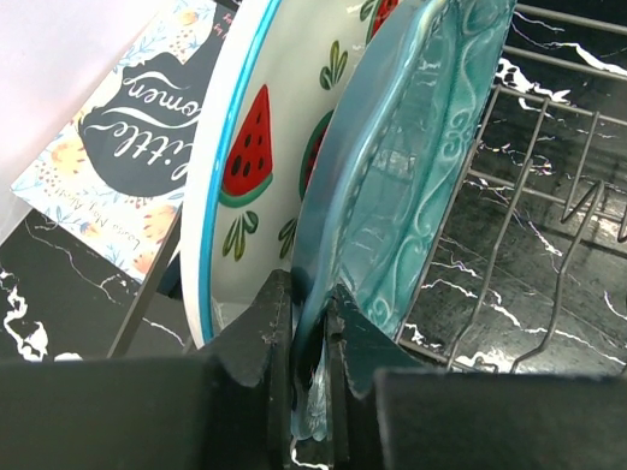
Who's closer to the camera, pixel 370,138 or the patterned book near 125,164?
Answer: pixel 370,138
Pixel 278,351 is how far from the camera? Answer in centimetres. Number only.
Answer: 9.2
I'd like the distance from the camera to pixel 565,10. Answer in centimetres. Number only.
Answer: 32.8
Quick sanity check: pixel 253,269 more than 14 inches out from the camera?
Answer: nope
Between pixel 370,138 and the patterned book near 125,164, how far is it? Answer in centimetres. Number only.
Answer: 25.7
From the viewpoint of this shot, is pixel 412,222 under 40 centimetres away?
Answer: yep
